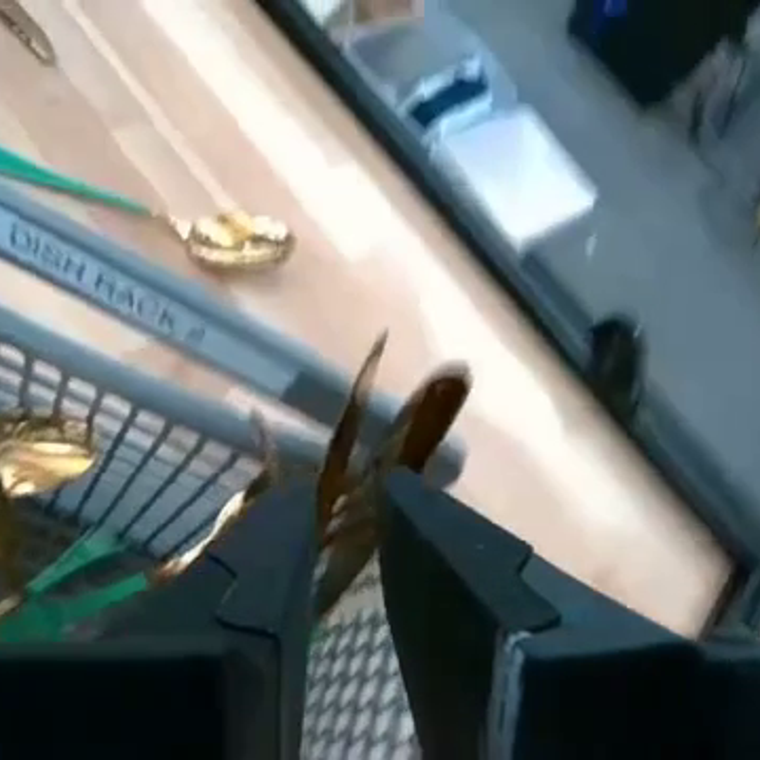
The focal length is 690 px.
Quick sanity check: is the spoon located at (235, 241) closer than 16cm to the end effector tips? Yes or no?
No
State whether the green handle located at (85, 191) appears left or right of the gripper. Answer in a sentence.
The lateral correction needed for the green handle located at (85, 191) is to the left.
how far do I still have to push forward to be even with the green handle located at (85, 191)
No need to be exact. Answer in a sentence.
Ignoring sideways offset, the green handle located at (85, 191) is ahead of the fingertips along the gripper's axis by 32cm.
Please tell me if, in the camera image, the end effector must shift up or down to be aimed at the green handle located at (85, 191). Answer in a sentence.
To face the green handle located at (85, 191) head-on, the arm should shift in its camera frame up.
